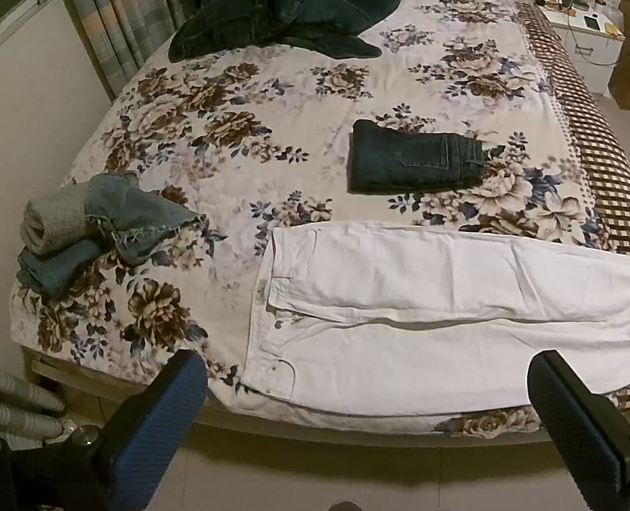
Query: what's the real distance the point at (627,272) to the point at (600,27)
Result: The distance is about 151.2 cm.
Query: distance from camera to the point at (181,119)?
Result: Maybe 111.0 cm.
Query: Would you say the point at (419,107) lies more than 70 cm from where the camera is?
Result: Yes.
